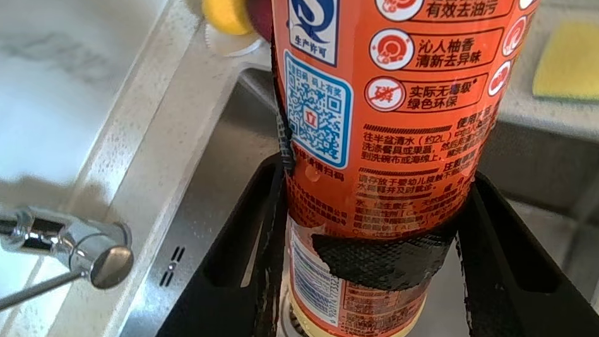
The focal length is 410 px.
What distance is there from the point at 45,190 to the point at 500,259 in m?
0.489

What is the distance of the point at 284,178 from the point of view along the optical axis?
0.389ft

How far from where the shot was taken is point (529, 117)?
0.307 metres

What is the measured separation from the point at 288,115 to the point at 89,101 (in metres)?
0.444

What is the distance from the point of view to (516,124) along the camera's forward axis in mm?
316

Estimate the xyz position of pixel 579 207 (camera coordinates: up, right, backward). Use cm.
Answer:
(-4.1, 29.7, -40.8)

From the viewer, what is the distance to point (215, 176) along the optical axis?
50.4cm

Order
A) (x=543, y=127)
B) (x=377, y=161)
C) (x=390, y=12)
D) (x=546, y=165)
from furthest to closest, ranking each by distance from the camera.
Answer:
(x=546, y=165)
(x=543, y=127)
(x=377, y=161)
(x=390, y=12)

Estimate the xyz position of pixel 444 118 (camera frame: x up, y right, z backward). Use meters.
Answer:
(0.010, 0.030, -0.083)

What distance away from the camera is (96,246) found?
1.287 ft

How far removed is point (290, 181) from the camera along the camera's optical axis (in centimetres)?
11.3

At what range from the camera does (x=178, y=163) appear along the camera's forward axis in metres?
0.485

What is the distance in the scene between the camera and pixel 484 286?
0.306 feet

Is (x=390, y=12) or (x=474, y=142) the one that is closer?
(x=390, y=12)

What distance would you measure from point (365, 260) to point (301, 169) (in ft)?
0.101

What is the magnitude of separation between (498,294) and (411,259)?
2.9 cm
